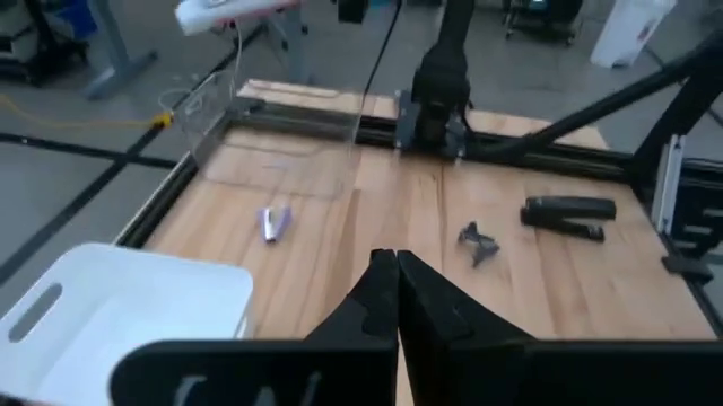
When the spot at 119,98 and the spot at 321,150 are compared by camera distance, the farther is the spot at 119,98.
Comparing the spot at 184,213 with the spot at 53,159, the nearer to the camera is the spot at 184,213.
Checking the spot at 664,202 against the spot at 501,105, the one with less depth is the spot at 664,202.
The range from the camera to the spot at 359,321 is 0.064 metres.
